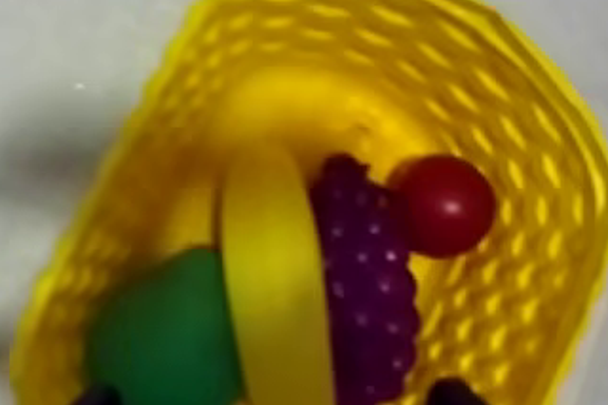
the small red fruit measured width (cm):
4
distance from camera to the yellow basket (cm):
28
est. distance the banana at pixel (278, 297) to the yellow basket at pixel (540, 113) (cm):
13
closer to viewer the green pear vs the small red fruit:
green pear
